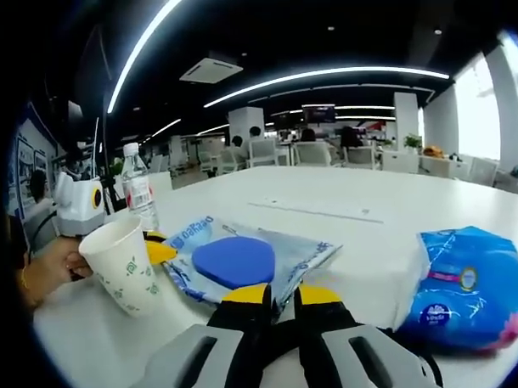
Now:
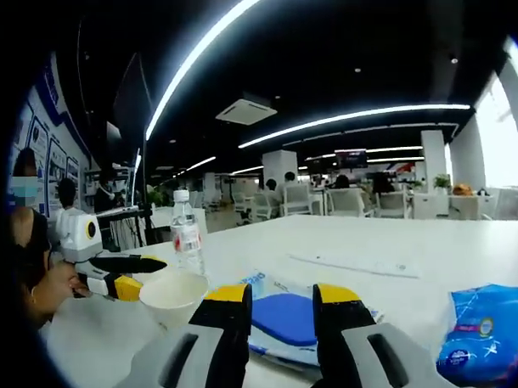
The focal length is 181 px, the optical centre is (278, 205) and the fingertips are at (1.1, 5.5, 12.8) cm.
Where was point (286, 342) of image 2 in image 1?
[229, 288]
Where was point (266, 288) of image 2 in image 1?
[214, 233]
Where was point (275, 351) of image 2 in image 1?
[215, 297]
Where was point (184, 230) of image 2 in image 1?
[134, 183]
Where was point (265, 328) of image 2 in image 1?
[210, 275]
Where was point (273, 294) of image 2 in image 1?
[221, 238]
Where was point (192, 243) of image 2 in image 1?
[142, 196]
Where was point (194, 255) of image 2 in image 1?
[146, 209]
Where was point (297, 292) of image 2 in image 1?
[247, 235]
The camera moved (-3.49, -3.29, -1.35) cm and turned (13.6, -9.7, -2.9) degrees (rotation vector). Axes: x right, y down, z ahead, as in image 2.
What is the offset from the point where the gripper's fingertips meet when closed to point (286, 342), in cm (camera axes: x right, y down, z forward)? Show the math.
In image 1: (229, 288)
Lens distortion: too large to triangulate
Estimated depth: about 14.8 cm
Right of the camera: about 0.9 cm
Down from the camera: about 14.3 cm
From the fingertips = (right, down, depth) - fingertips = (0.9, 14.3, 14.8) - (1.1, 5.5, 12.8) = (-0.2, 8.8, 2.0) cm
If I closed now, would that point be between the fingertips? no
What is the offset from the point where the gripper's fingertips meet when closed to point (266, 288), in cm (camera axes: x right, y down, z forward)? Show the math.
In image 1: (214, 233)
Lens distortion: too large to triangulate
Estimated depth: about 25.8 cm
Right of the camera: about -1.8 cm
Down from the camera: about 12.8 cm
From the fingertips = (right, down, depth) - fingertips = (-1.8, 12.8, 25.8) - (1.1, 5.5, 12.8) = (-2.9, 7.3, 13.0) cm
If I closed now, would that point be between the fingertips? no
